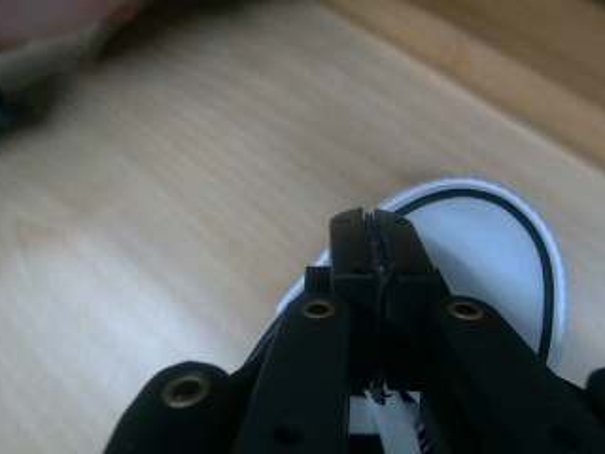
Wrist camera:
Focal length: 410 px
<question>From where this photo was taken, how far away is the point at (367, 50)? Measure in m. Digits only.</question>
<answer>0.207</answer>
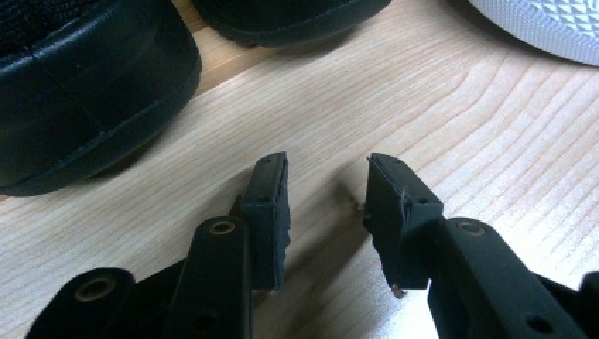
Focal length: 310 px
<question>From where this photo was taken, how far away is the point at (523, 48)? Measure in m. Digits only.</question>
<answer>0.144</answer>
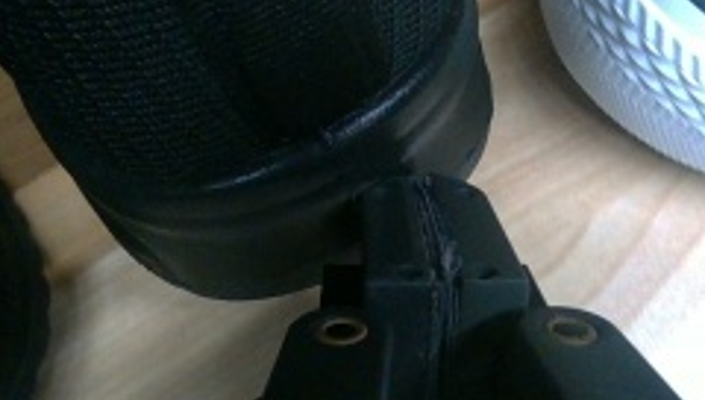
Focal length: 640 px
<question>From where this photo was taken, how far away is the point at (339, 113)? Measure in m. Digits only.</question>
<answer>0.113</answer>
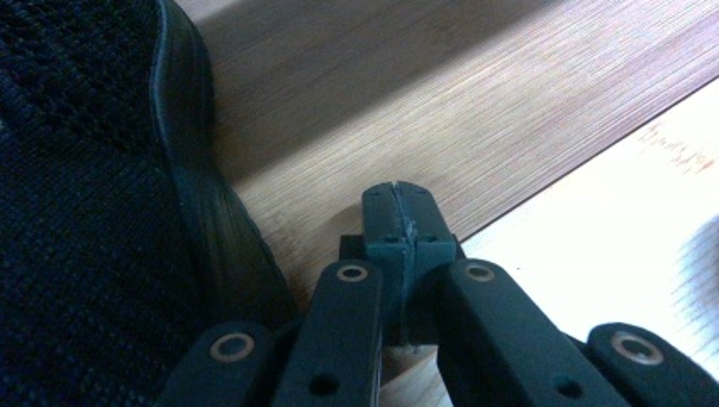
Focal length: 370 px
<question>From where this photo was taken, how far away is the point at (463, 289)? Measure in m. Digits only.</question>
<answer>0.067</answer>
